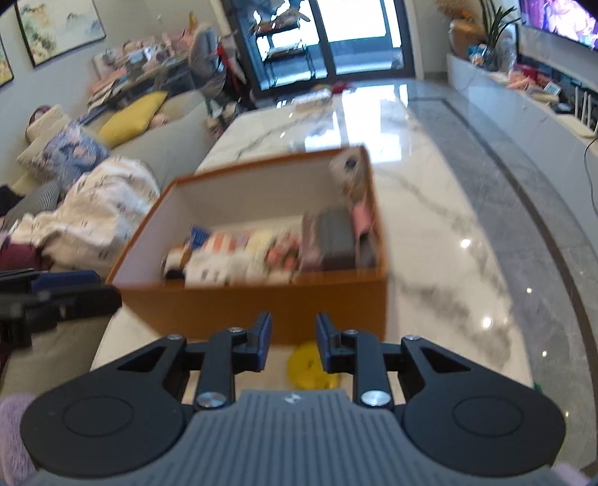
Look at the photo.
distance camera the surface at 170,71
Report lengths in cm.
151.1cm
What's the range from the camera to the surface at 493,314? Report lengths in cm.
25.1cm
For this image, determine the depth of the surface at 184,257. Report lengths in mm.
348mm
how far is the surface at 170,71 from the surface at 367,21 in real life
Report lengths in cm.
189.8cm
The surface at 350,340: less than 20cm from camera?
Yes
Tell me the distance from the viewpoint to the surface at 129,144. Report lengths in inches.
47.0in
